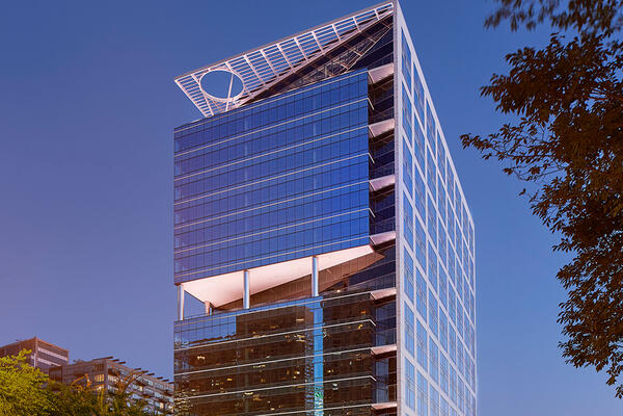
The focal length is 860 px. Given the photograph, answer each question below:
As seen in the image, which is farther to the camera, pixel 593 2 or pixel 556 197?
pixel 556 197

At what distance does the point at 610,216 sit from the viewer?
77.7 feet

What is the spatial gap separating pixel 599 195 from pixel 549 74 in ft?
11.0

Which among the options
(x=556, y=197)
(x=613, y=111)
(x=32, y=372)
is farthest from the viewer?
(x=32, y=372)

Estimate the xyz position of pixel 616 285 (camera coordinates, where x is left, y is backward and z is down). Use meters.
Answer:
(-8.26, -23.44, 2.10)

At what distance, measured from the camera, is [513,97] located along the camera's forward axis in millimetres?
19188

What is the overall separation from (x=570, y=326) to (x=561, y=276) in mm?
1712

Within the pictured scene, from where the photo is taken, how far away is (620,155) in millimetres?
17266

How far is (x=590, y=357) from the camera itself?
83.5 feet

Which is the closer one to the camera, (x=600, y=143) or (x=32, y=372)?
(x=600, y=143)

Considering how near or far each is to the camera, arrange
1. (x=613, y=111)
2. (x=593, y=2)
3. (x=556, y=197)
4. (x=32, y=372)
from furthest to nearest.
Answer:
(x=32, y=372)
(x=556, y=197)
(x=613, y=111)
(x=593, y=2)

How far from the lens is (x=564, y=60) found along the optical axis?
1844cm

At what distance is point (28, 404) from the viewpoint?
50.8 metres

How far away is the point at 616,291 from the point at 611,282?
1.33 ft

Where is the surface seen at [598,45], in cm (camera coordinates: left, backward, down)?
(-615, -1853, -348)

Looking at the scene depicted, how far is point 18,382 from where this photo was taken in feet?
166

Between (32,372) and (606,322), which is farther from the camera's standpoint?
(32,372)

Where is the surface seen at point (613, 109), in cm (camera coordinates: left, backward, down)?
(-623, -1788, -203)

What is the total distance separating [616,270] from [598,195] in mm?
4639

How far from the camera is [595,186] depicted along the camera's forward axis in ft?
59.6

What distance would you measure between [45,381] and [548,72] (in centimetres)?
4380

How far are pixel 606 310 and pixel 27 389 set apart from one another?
38.3m

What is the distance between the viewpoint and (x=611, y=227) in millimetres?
24422
